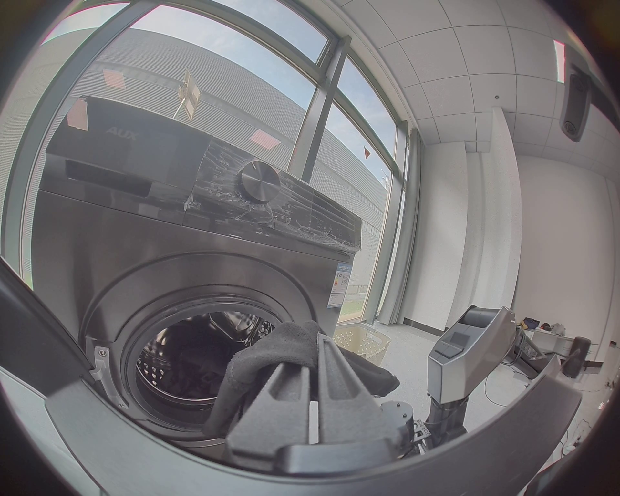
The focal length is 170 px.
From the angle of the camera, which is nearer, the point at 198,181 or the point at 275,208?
the point at 198,181

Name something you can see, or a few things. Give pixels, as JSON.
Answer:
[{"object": "cloth", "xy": [271, 352]}]

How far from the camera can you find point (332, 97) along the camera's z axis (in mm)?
981

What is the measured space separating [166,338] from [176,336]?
37 mm

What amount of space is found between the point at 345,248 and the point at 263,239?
0.671ft

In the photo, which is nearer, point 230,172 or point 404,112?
point 230,172

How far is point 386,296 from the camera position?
204.3cm

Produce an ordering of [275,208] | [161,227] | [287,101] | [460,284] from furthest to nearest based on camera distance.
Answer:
1. [460,284]
2. [287,101]
3. [275,208]
4. [161,227]

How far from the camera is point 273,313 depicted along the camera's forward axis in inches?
11.25

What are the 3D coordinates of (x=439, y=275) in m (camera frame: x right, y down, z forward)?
(1.775, 0.396, 1.928)

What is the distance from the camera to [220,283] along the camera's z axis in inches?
8.61

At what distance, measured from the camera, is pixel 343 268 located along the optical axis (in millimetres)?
400

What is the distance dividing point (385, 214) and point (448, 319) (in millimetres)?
1717

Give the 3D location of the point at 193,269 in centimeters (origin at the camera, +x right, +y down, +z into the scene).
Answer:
(-15.1, 3.0, 18.9)

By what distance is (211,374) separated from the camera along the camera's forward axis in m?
0.320

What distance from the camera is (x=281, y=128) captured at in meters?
0.938

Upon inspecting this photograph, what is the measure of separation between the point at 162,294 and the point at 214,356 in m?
0.343

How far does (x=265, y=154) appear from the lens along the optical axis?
0.903 meters
